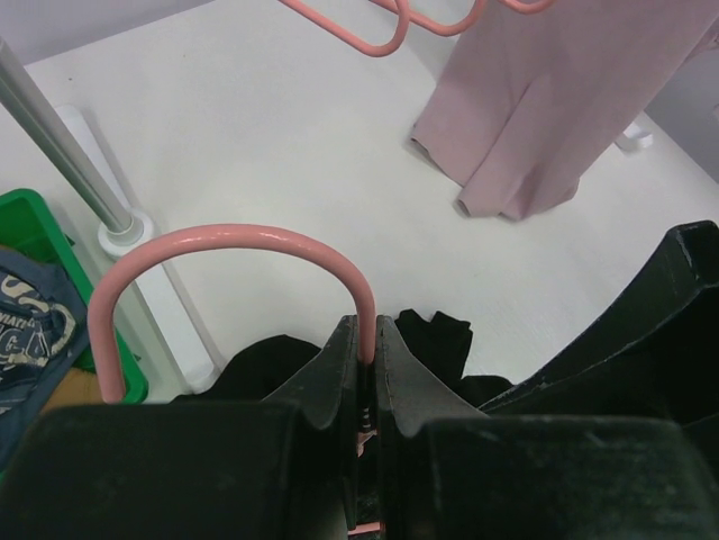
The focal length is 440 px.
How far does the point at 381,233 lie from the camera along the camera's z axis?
516 mm

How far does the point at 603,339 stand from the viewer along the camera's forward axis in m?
0.146

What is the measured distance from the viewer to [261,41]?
23.74 inches

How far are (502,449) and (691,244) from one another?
0.381 feet

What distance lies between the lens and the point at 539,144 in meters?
0.525

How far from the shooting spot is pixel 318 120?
22.22 inches

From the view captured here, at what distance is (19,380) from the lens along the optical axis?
1.241 feet

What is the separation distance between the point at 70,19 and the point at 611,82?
0.632 meters

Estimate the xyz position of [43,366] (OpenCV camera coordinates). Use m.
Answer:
(-0.285, 0.084, 0.383)

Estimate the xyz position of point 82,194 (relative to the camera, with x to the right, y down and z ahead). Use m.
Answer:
(-0.240, -0.065, 0.368)

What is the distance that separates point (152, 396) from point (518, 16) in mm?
569

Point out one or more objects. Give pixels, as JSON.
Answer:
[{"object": "pink hanger", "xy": [225, 239]}]

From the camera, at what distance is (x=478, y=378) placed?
454mm

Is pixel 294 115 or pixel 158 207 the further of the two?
pixel 294 115

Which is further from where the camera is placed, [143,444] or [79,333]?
[79,333]

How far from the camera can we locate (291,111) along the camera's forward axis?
22.23 inches

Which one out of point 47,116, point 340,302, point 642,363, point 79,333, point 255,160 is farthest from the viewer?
point 255,160

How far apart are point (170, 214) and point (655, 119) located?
0.688 metres
